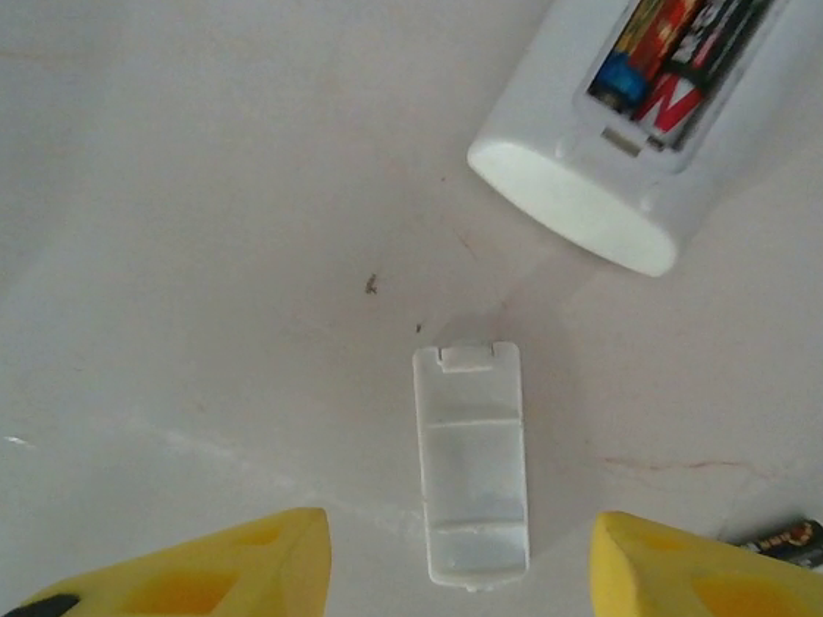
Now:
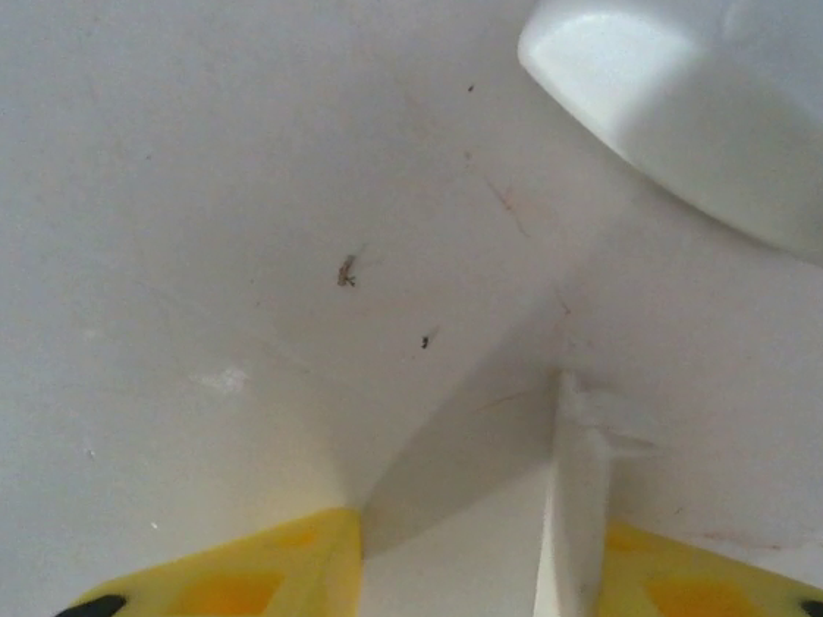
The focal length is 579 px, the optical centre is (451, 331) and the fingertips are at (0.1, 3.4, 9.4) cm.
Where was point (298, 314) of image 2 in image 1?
[340, 311]
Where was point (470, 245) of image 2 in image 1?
[444, 267]
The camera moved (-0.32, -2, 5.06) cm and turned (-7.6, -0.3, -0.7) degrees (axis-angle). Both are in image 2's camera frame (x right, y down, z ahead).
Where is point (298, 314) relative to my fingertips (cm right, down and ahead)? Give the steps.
Match in image 1: (340, 311)
Lens distortion: small
Without the rotation = (340, 311) rotated by (7.6, 0.3, 0.7) degrees = (342, 232)
Parallax in y = 232 - 314 = -82 px
Pixels from centre = 232 - 331 = -99 px
Depth = (focal length * move down - pixels from centre * move ahead) / parallax = (579 * (-2) - (-99) * 5.06) / (-82) = (-1158 - (-500.94)) / (-82) = -657.06 / (-82) = 8.0 cm
Right of the camera = (x - centre x) * depth / focal length = (298 - 451) * 8.0 / 579 = -2.1 cm
Down from the camera = (y - centre y) * depth / focal length = (314 - 331) * 8.0 / 579 = -0.2 cm
Offset = (right, down, depth) - fingertips = (-2.1, -0.2, 8.0) - (0.1, 3.4, 9.4) = (-2.2, -3.6, -1.4) cm
Between the fingers? no
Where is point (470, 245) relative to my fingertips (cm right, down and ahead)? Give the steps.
Match in image 1: (444, 267)
Lens distortion: small
Without the rotation = (444, 267) rotated by (7.6, 0.3, 0.7) degrees = (448, 188)
Parallax in y = 188 - 245 = -57 px
Pixels from centre = 188 - 331 = -143 px
Depth = (focal length * move down - pixels from centre * move ahead) / parallax = (579 * (-2) - (-143) * 5.06) / (-57) = (-1158 - (-723.58)) / (-57) = -434.42 / (-57) = 7.6 cm
Right of the camera = (x - centre x) * depth / focal length = (470 - 451) * 7.6 / 579 = 0.2 cm
Down from the camera = (y - centre y) * depth / focal length = (245 - 331) * 7.6 / 579 = -1.1 cm
Offset = (right, down, depth) - fingertips = (0.2, -1.1, 7.6) - (0.1, 3.4, 9.4) = (0.1, -4.5, -1.8) cm
Between the fingers? no
